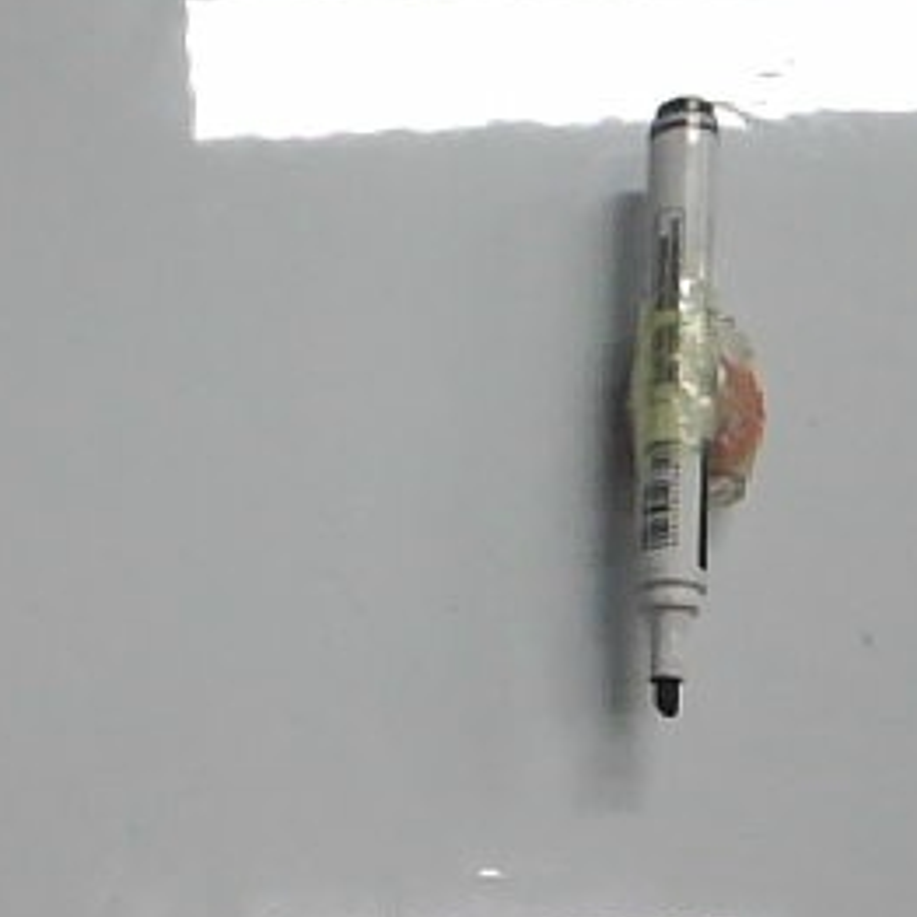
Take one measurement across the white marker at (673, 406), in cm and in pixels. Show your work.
Real size ≈ 13.4 cm
Edges: (673, 99), (673, 715)
Apparent size = 715 − 99 = 616 px
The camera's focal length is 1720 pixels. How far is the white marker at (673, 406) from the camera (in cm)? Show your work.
Distance from the camera = focal length × real size ÷ apparent size = 1720 × 13.4 ÷ 616 = 37.4 cm
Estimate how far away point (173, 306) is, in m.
0.377
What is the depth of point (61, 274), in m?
0.376
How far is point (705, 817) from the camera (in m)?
0.360
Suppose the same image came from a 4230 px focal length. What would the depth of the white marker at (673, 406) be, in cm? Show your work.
Distance from the camera = focal length × real size ÷ apparent size = 4230 × 13.4 ÷ 616 = 92.0 cm
